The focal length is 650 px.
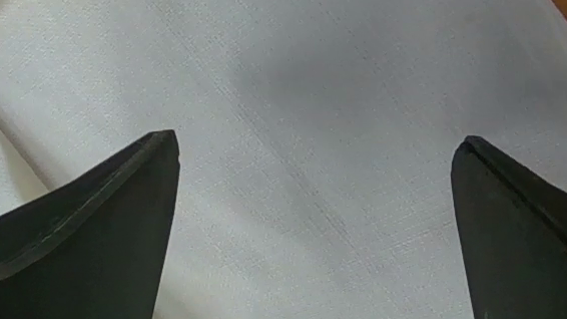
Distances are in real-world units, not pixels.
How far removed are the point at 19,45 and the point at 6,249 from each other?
120mm

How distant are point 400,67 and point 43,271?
9.9cm

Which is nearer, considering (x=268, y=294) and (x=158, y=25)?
(x=158, y=25)

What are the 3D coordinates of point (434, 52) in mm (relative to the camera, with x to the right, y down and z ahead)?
(36, -25, 150)

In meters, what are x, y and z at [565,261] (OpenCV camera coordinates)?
(0.036, 0.013, 0.082)

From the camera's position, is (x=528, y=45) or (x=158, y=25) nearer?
(x=528, y=45)

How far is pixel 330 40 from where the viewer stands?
0.519 feet

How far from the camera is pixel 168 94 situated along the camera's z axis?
181mm

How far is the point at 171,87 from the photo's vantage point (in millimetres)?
179

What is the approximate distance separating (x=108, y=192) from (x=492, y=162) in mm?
69

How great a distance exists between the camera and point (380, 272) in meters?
0.184

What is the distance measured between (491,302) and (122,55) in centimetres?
11.6

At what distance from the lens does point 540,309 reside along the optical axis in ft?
0.300

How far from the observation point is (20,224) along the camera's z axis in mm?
97

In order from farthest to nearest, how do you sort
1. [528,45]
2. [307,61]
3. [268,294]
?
1. [268,294]
2. [307,61]
3. [528,45]

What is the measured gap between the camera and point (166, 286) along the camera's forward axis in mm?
215

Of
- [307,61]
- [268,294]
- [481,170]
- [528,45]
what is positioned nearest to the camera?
[481,170]

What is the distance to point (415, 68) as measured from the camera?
0.154 metres

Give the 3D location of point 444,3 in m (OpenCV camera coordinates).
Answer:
(0.037, -0.036, 0.144)

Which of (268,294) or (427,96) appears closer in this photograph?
(427,96)

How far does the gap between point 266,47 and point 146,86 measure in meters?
0.039

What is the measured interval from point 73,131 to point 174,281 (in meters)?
0.057

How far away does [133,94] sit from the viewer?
185 millimetres
